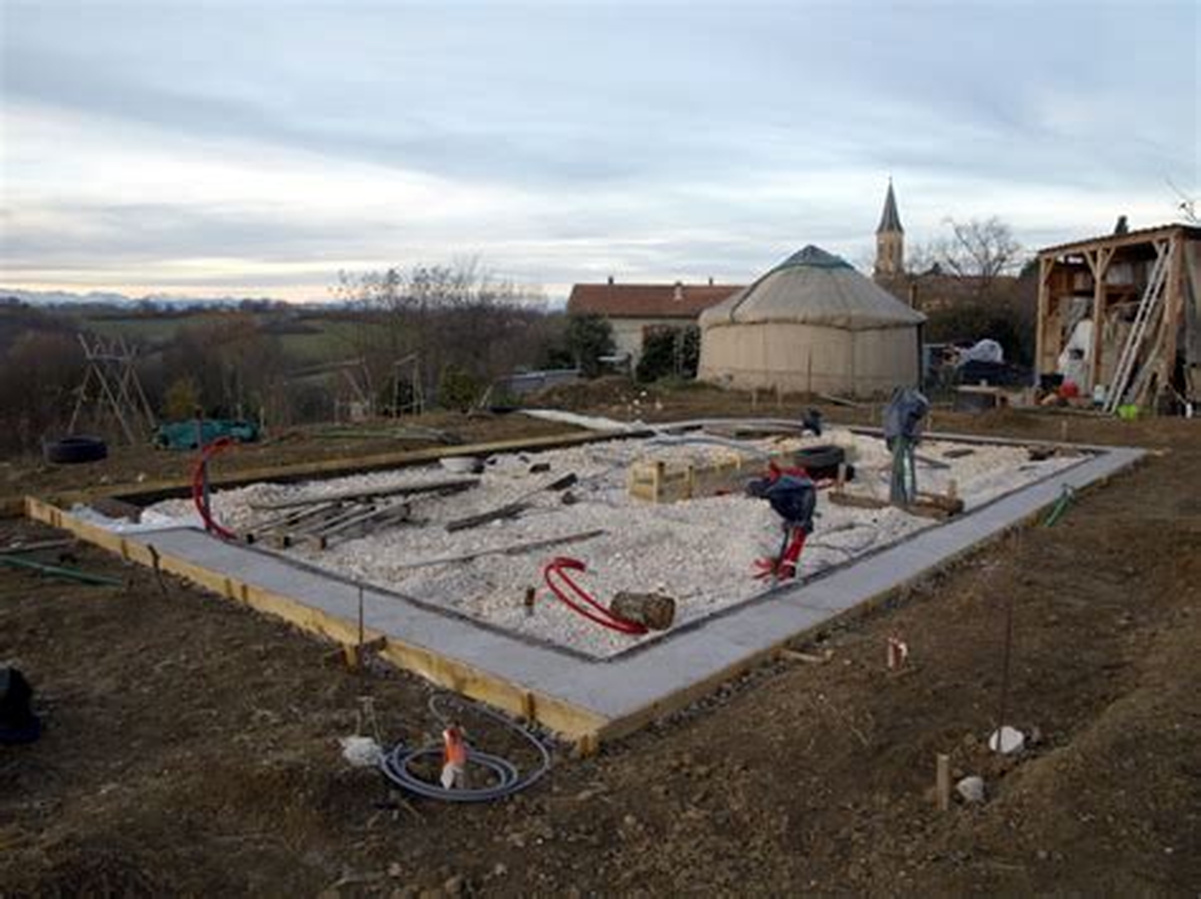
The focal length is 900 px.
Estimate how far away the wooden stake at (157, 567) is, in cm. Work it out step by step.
Endpoints: (149, 544), (164, 595)
Actual span: about 31.4 cm
Span in the image = sqrt((164 - 149)^2 + (595 - 544)^2) = 53 px
Distance from the camera = focal length * actual span / span in the image = 900 * 31.4 / 53 = 533.2 cm
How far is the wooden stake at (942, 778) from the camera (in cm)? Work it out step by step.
Endpoints: (943, 753), (943, 810)
Actual span: about 17.0 cm
Span in the image = 810 - 753 = 57 px
Distance from the camera = focal length * actual span / span in the image = 900 * 17.0 / 57 = 268.4 cm
